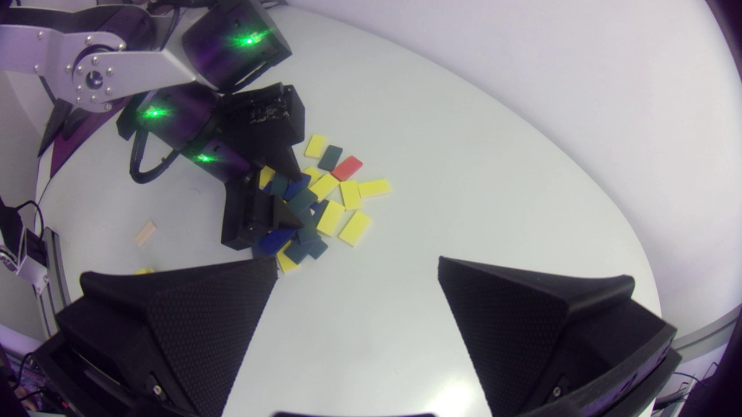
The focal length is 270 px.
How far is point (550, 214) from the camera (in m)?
0.354
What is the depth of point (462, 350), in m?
0.245
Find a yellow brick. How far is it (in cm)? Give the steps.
Position in the image: (359, 222)
Edges: (345, 241), (364, 213)
Span in pixels = sqrt((364 - 345)^2 + (241 - 213)^2) = 34 px
Actual span: about 4.1 cm
Distance from the camera = focal length * actual span / span in pixels = 270 * 4.1 / 34 = 32.6 cm
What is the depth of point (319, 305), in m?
0.263
